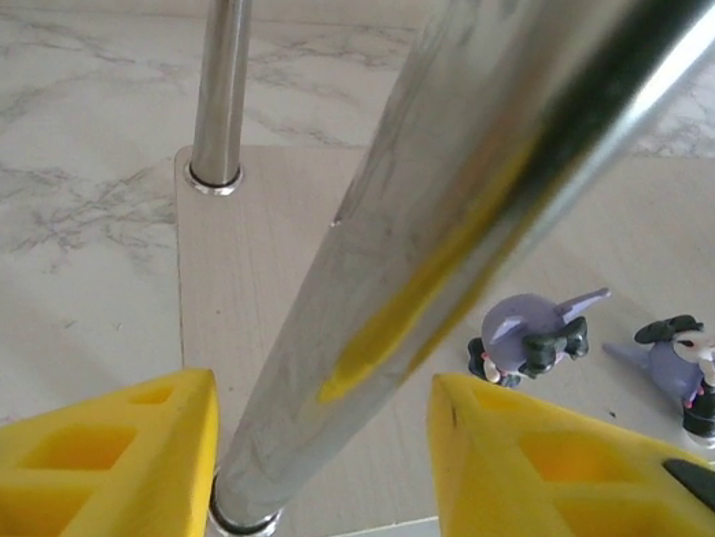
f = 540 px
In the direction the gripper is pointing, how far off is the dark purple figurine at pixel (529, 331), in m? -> About 0.101 meters
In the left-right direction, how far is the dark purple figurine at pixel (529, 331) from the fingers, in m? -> Right 0.081 meters
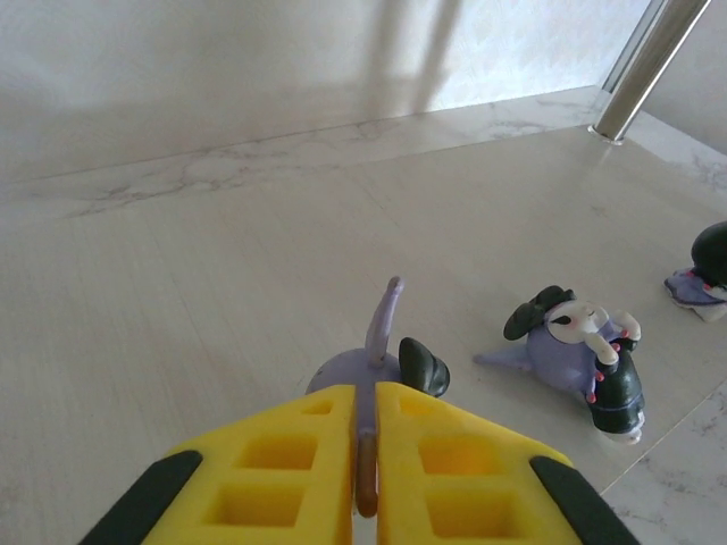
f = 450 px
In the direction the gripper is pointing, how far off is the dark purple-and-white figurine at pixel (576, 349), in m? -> About 0.055 meters
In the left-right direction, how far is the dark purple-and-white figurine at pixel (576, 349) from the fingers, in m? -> Right 0.074 meters
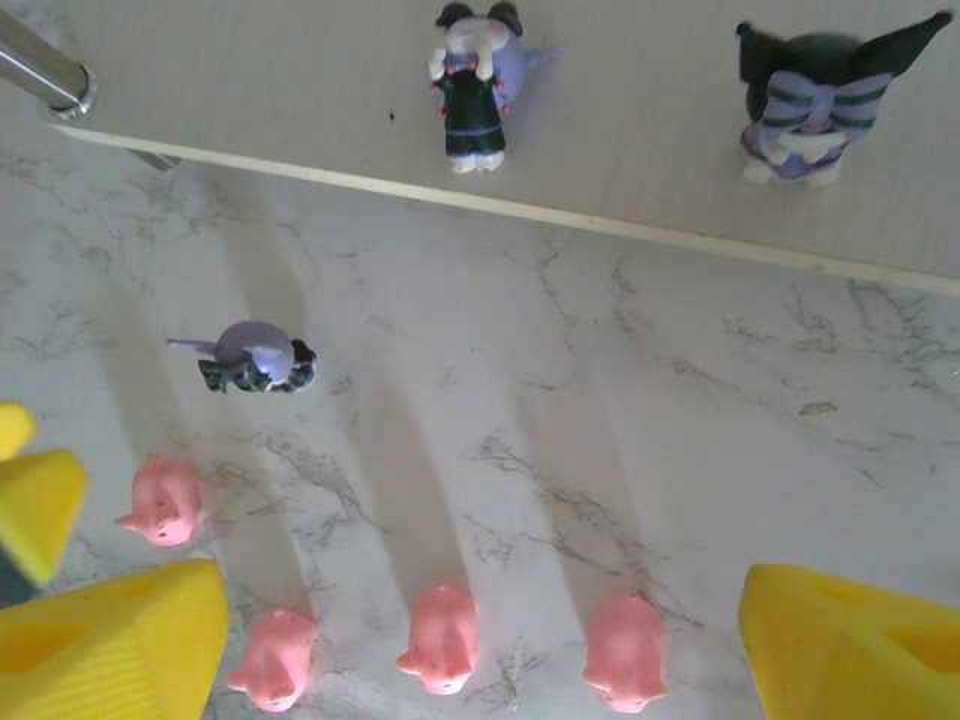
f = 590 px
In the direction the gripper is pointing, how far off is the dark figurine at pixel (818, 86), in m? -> About 0.111 meters
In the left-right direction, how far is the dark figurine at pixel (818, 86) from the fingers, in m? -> Right 0.092 meters
